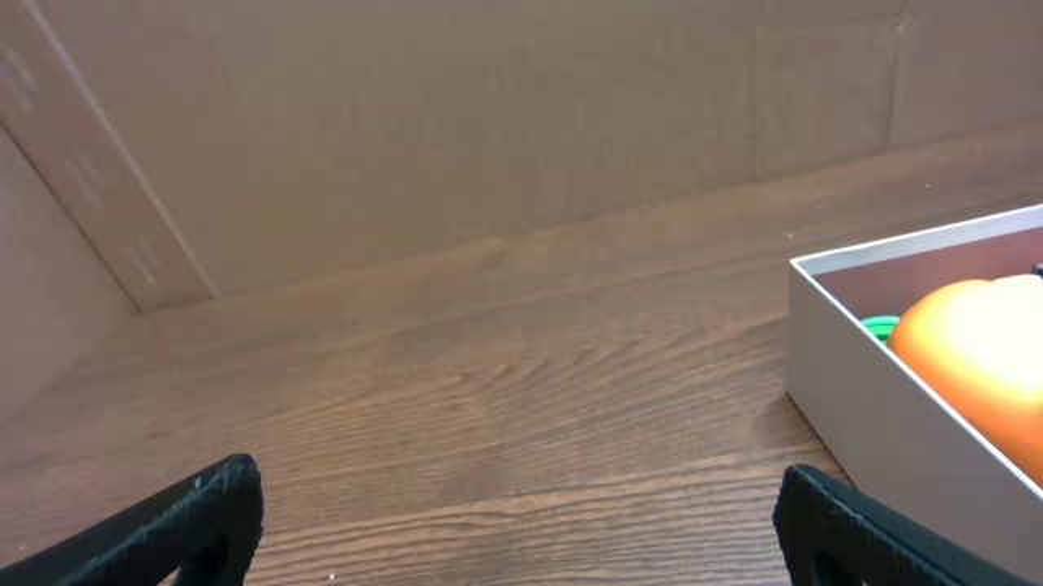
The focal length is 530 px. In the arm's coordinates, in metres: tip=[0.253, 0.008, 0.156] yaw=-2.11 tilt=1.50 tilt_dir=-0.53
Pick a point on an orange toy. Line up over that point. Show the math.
Orange toy: pixel (965, 341)
Going straight down, the gripper lands: below the picture
Offset right in the picture ≈ 0.165 m
Offset up in the picture ≈ 0.108 m
Picture right, in the arm's axes = (cos(yaw), sin(yaw)) = (cos(-2.11), sin(-2.11)) = (-0.513, -0.858)
Picture up, in the arm's axes = (-sin(yaw), cos(yaw)) = (0.858, -0.513)
Move = offset right × picture right + offset up × picture up = 0.165 × (-0.513, -0.858) + 0.108 × (0.858, -0.513) = (0.008, -0.197) m
New position = tip + move = (0.253, 0.008) + (0.008, -0.197) = (0.261, -0.189) m
Distance to move = √(0.008² + (-0.197)²) = 0.197 m
Lined up to begin with (within 0.02 m)? 0.197 ≥ 0.02, so no
